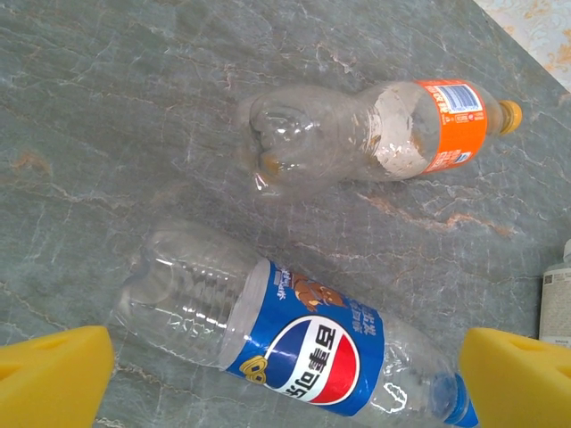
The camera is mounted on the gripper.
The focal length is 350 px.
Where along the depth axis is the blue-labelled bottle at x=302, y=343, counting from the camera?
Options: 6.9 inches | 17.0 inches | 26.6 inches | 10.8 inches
6.9 inches
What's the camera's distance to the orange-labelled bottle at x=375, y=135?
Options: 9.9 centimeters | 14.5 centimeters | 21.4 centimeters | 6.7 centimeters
21.4 centimeters
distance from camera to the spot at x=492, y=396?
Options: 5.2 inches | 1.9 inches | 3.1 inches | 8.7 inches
3.1 inches
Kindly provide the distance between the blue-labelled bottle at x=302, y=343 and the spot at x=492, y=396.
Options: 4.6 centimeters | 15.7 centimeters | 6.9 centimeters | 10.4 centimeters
10.4 centimeters
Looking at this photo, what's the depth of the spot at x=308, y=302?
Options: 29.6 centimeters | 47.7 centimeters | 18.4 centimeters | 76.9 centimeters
18.4 centimeters
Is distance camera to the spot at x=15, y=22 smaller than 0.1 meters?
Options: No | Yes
No
